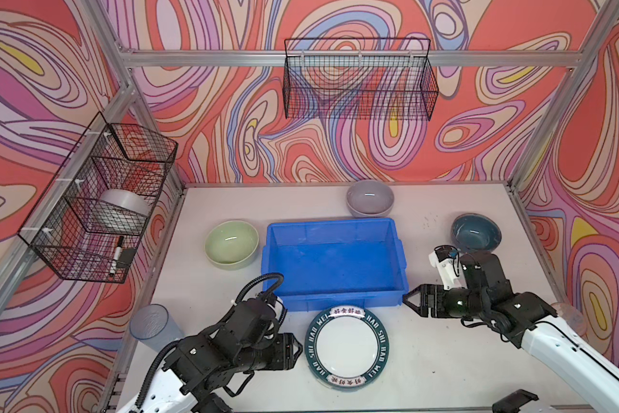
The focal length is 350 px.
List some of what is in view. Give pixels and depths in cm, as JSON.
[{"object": "grey purple bowl", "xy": [371, 198], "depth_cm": 115.8}, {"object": "green bowl", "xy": [229, 244], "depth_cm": 105.3}, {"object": "dark blue bowl", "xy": [469, 229], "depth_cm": 107.5}]
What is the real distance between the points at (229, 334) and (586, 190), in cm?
95.0
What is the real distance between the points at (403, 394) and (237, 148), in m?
0.87
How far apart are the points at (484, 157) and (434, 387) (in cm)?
78.0
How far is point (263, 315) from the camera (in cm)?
57.5
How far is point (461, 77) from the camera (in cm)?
100.6
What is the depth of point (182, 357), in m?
0.51
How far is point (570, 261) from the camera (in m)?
1.00
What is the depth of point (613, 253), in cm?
83.8
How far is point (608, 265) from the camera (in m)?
0.85
